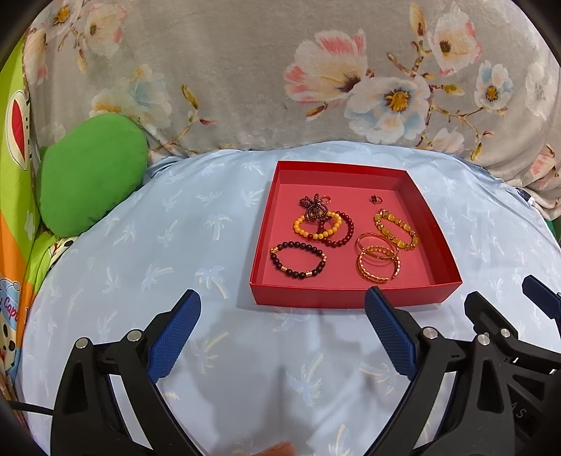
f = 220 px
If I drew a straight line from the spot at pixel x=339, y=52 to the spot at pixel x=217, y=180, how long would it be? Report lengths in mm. 360 millimetres or so.
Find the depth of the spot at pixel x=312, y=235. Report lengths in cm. Approximately 29.2 centimetres.
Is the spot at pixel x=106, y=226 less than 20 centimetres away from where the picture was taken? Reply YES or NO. NO
